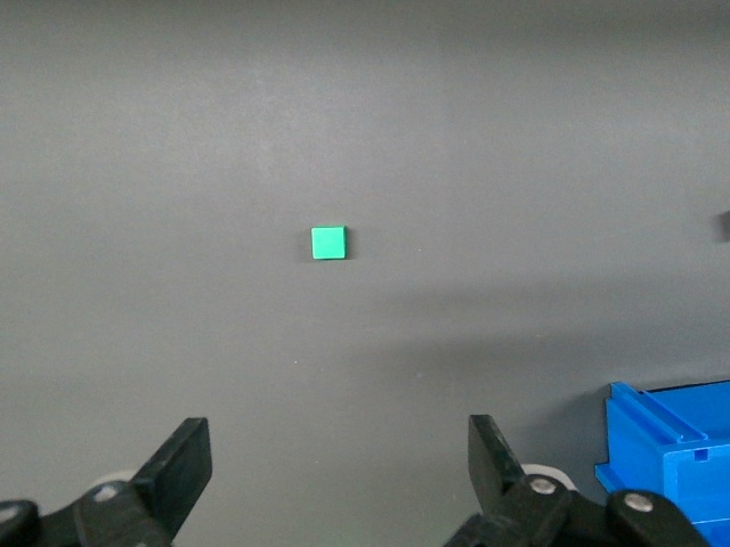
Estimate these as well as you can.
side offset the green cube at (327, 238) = 3.6 cm to the left
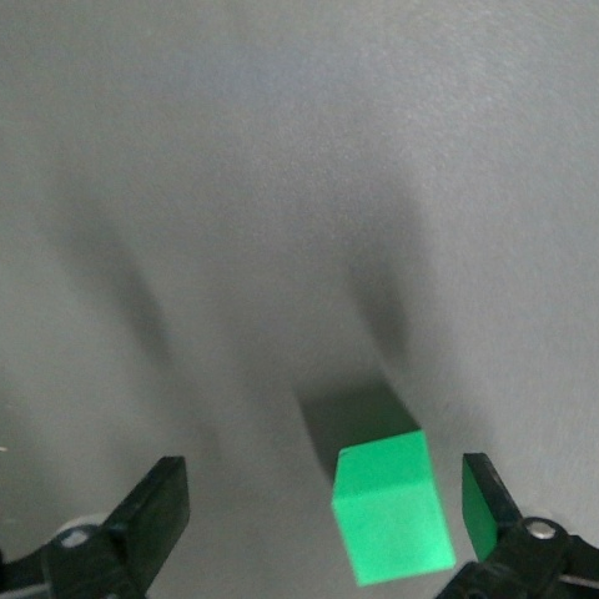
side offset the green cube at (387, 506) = 2.1 cm to the right
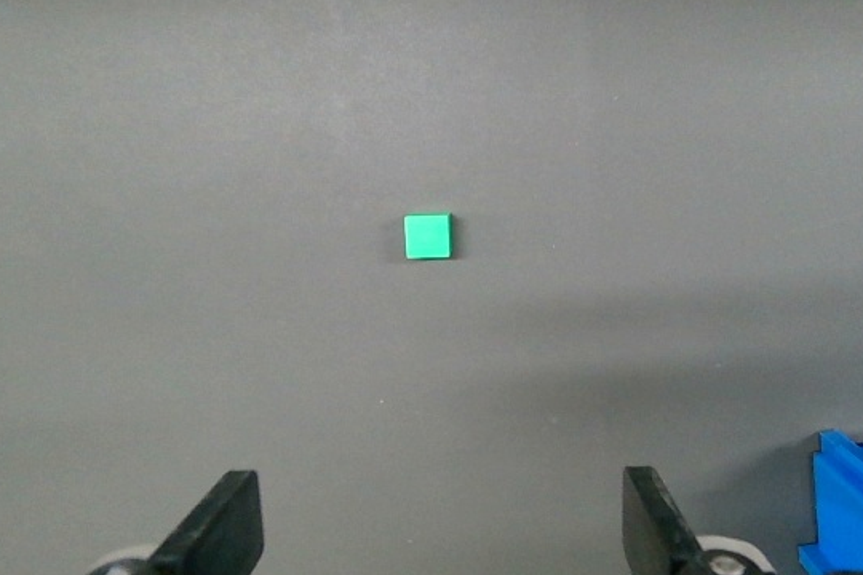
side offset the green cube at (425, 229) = 3.7 cm to the left
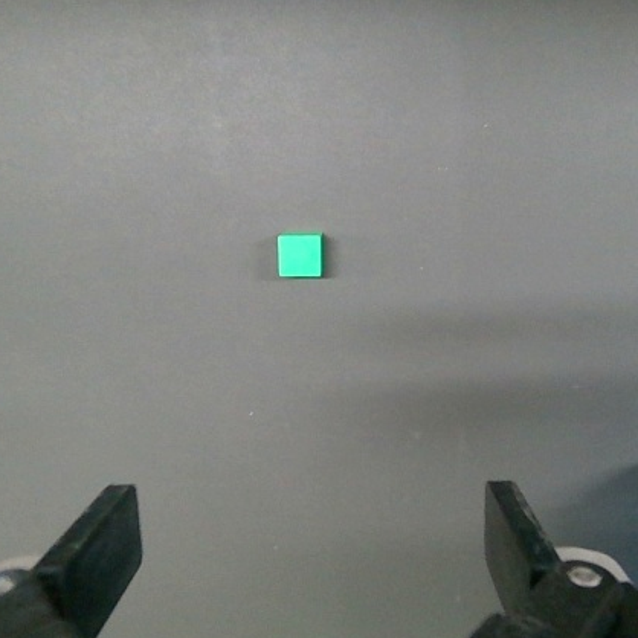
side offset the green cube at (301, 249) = 3.3 cm to the left
